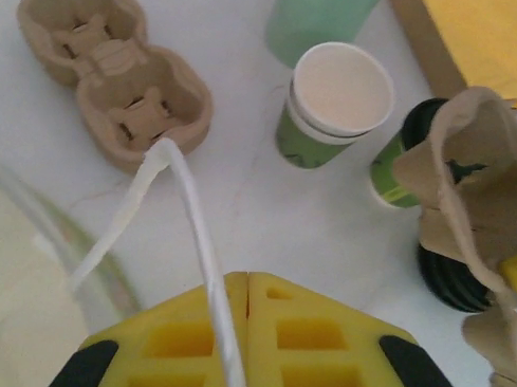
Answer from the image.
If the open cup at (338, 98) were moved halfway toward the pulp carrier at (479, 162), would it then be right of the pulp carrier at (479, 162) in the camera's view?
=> No
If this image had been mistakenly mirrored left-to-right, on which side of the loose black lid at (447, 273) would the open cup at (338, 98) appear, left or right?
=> Right
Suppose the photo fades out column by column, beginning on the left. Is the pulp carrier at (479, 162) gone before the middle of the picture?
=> No
